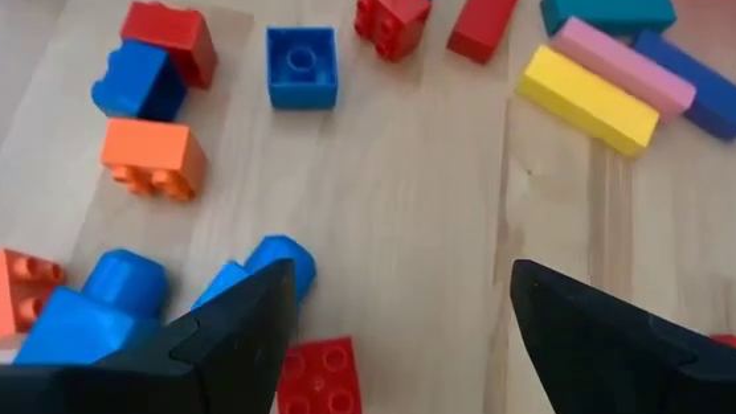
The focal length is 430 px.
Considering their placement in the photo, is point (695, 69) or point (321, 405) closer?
point (321, 405)

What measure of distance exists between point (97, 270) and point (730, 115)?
1.022 ft

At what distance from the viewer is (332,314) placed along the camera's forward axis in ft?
0.619

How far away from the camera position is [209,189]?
0.198 m

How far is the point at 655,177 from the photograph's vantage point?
229mm

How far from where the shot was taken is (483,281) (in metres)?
0.201

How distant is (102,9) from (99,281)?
148mm

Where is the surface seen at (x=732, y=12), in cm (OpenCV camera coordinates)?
(22.9, -12.2, 27.1)

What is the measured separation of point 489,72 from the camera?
23.5 centimetres

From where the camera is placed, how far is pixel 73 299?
0.149 metres

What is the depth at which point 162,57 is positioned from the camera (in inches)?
7.07

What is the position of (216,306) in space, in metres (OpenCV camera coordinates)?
(-0.028, 0.018, 0.078)

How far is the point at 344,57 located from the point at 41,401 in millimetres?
215

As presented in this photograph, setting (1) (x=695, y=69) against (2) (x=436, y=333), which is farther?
(1) (x=695, y=69)

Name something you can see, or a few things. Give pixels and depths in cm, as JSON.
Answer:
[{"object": "orange brick", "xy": [154, 158], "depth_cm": 16.7}, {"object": "small red square brick", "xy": [321, 384], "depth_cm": 16.1}, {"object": "blue square brick", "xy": [301, 66], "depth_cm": 20.8}]

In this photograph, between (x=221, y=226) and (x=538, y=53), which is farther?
(x=538, y=53)

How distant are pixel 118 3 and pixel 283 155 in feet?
0.397

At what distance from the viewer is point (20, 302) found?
0.150m
